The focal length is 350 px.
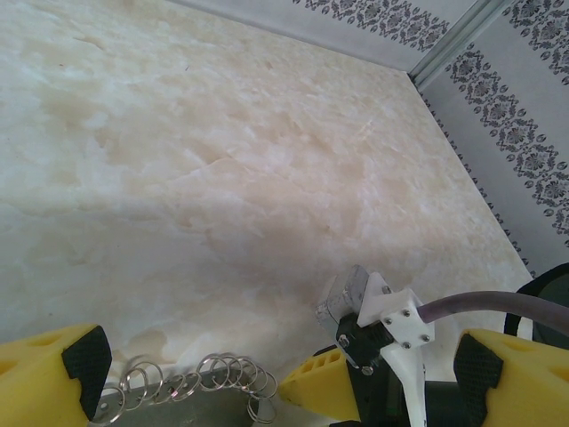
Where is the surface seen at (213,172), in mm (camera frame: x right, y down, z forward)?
(-64, -44, 345)

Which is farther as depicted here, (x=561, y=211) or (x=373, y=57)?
(x=373, y=57)

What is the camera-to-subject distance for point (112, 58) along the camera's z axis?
14.00 inches

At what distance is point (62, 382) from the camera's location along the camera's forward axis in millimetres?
77

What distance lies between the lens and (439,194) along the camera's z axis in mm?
539

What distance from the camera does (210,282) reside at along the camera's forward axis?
11.23 inches

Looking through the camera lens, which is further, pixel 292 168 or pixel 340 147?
pixel 340 147

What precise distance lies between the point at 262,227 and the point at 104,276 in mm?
146

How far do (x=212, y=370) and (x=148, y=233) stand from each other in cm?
11.7

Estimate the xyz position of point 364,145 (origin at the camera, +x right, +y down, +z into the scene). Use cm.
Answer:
(12.5, -10.2, 50.4)

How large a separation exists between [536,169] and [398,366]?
2.058ft

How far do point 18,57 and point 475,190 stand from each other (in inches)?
25.73

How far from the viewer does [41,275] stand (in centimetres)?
23.0

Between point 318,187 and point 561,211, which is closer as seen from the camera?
point 318,187

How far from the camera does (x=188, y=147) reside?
0.346m

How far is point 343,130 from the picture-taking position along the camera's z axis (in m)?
0.498

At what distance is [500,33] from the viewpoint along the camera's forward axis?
2.154 feet
